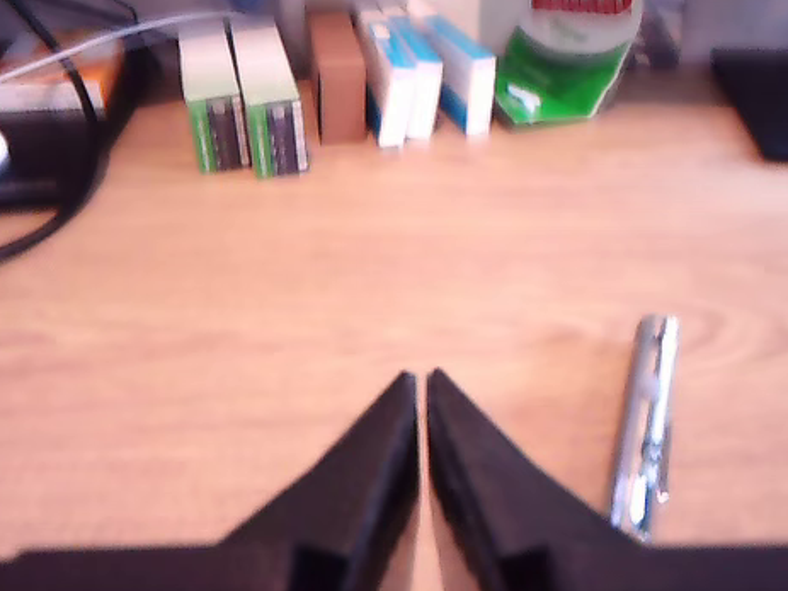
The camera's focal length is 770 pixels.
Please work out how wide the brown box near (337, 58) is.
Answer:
3 centimetres
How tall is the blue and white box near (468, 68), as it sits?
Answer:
5 centimetres
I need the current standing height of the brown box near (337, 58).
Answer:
5 centimetres
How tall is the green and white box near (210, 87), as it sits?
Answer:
5 centimetres
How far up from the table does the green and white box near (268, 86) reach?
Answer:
5 centimetres
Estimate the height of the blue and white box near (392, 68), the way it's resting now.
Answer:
5 centimetres
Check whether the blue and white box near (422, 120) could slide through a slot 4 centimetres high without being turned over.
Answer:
No
